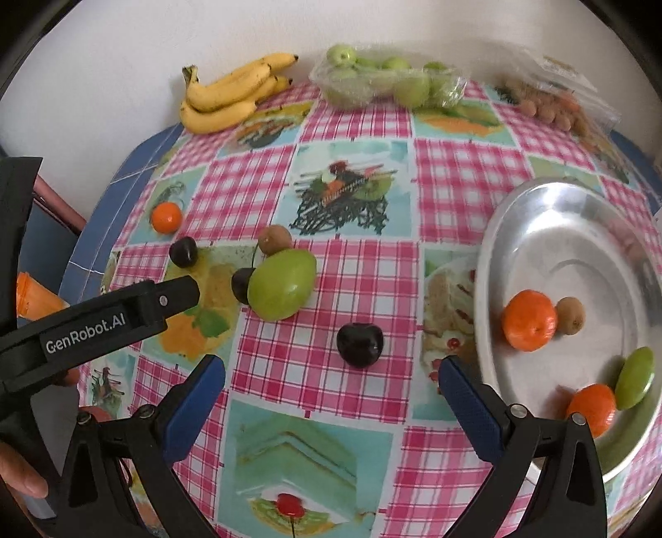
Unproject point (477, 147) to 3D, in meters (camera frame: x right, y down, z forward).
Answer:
(0.151, -0.140, 0.199)

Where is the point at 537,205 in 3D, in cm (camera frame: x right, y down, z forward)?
(16.4, -6.2, 14.4)

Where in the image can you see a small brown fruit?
(570, 315)

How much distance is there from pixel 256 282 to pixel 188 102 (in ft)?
1.35

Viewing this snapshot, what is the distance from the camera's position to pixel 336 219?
0.668ft

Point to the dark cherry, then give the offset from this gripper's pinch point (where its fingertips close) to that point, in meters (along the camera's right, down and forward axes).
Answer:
(359,344), offset (0.016, -0.002, 0.012)

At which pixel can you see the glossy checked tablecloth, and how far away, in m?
[356,199], 0.207 m

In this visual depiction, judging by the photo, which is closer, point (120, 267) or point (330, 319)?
point (330, 319)

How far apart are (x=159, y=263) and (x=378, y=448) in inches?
10.97

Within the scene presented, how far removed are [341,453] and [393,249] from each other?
0.14 metres

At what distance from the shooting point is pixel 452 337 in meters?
0.15

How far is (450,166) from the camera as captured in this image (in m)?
0.20

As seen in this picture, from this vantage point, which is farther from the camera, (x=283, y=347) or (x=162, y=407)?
(x=283, y=347)

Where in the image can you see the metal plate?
(517, 232)

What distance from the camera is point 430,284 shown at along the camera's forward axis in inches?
6.51

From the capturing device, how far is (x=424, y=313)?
15.9cm

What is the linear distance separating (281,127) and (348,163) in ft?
0.43

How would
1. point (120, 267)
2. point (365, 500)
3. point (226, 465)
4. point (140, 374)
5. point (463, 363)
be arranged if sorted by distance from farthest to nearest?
point (120, 267)
point (140, 374)
point (226, 465)
point (365, 500)
point (463, 363)

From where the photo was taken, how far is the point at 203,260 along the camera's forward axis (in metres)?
0.22

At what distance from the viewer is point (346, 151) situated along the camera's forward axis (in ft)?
0.76

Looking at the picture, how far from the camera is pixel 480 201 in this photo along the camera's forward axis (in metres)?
0.18
